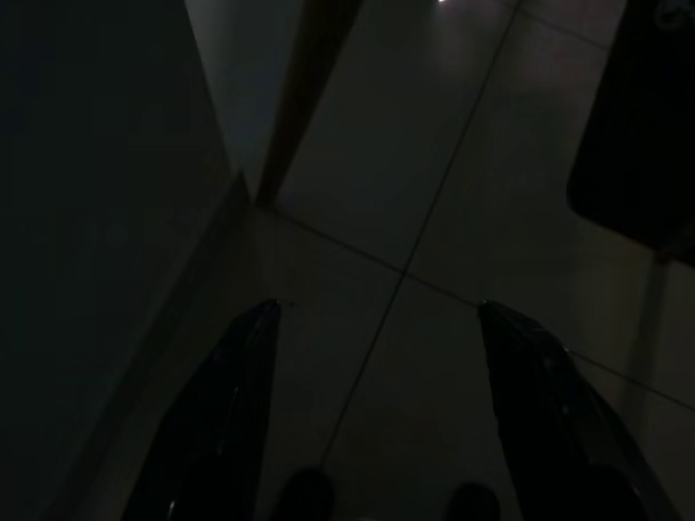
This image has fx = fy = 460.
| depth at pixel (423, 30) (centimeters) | 90.9 |
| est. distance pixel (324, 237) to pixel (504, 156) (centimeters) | 37.3 |
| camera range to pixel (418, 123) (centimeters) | 85.8 |
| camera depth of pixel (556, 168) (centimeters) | 85.5 |
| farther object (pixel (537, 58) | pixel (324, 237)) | pixel (537, 58) |
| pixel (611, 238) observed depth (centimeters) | 83.0 |
